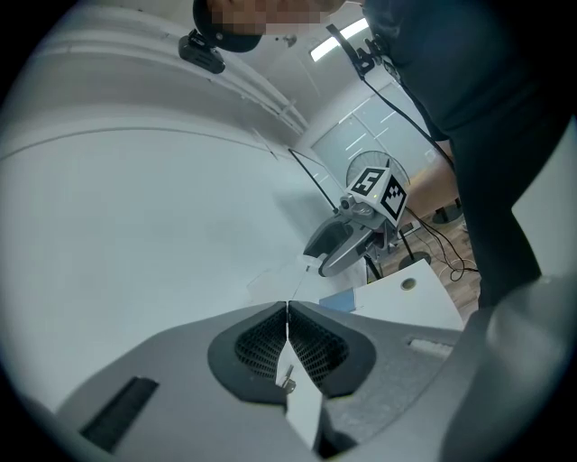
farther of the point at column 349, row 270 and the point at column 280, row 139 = the point at column 280, row 139
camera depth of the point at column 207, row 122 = 1.02 m
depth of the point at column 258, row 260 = 0.63 m
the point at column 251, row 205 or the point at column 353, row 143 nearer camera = the point at column 251, row 205
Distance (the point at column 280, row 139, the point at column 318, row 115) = 0.97 m
